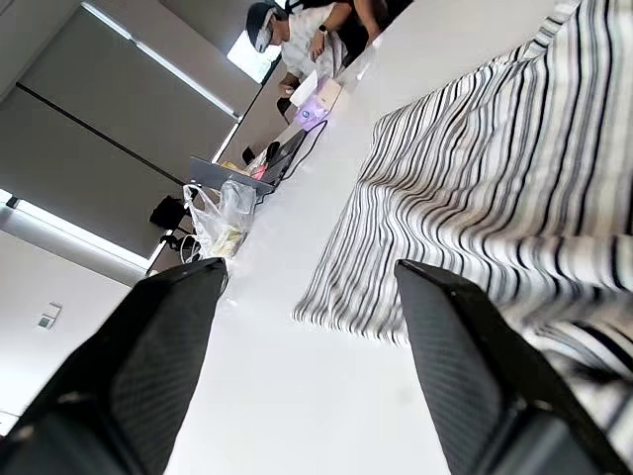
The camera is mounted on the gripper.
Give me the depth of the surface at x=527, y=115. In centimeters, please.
22.8 cm
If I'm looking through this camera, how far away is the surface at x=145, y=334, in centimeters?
6.0 cm
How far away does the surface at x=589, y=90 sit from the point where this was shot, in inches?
7.7 in
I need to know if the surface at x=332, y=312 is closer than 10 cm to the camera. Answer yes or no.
No
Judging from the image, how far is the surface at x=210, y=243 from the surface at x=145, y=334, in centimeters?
89.3 cm
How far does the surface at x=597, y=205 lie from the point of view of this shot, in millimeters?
160 mm
